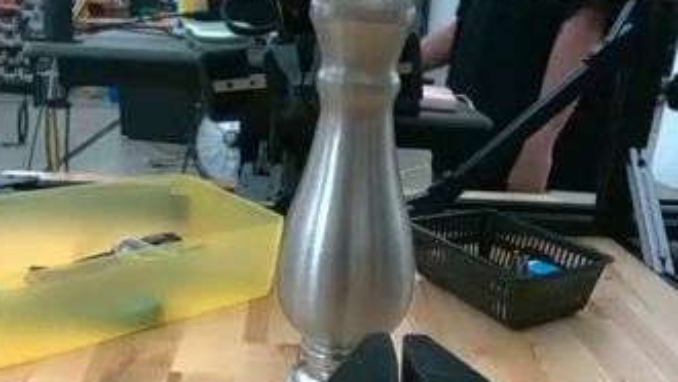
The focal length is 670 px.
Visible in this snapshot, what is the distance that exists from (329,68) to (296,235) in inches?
2.53

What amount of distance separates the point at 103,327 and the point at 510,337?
32.3 centimetres

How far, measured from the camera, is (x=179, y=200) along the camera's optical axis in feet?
2.181

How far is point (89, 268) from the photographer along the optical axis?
0.468m

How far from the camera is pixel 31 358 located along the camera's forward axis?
45.4 centimetres

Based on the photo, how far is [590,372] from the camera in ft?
1.632

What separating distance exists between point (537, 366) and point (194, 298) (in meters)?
0.273

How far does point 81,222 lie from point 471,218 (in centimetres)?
39.1

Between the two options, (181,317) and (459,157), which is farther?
(459,157)

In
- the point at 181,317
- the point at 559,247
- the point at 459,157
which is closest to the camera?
the point at 181,317

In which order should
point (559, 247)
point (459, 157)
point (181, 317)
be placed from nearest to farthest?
1. point (181, 317)
2. point (559, 247)
3. point (459, 157)

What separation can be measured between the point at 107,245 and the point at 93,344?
0.160 metres

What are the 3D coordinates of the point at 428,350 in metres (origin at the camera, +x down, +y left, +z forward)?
(0.023, -0.013, 0.096)

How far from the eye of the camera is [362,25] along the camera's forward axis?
0.231m

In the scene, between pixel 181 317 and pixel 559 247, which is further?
pixel 559 247

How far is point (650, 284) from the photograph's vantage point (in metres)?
0.670

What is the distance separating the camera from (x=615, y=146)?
2.499ft

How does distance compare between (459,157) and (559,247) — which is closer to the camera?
(559,247)

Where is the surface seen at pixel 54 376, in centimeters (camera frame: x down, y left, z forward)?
(12.5, 19.1, 43.7)

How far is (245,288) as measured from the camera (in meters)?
0.560

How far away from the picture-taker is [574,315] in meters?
0.596

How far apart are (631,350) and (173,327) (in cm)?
37.1

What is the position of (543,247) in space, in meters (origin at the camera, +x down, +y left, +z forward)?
(0.057, -0.205, 0.664)
